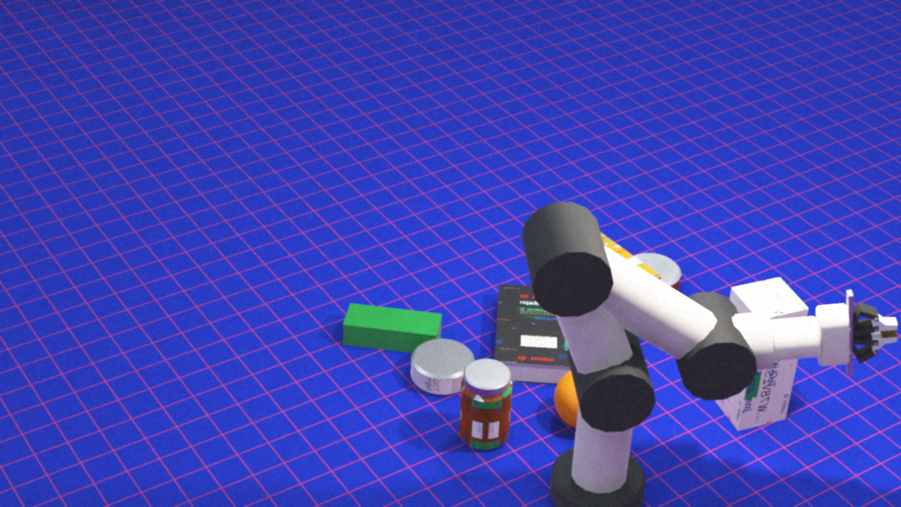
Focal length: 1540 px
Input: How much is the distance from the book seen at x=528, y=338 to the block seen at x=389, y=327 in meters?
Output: 0.19 m
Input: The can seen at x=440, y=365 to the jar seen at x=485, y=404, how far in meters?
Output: 0.15 m
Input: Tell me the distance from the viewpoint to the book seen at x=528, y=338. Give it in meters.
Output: 2.10 m
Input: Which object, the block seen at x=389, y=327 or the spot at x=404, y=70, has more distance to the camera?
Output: the spot at x=404, y=70
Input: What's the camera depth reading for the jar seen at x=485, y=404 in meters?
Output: 1.92 m
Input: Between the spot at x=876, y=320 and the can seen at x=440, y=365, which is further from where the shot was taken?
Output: the can seen at x=440, y=365
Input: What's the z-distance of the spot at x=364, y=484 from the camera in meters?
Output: 1.91 m
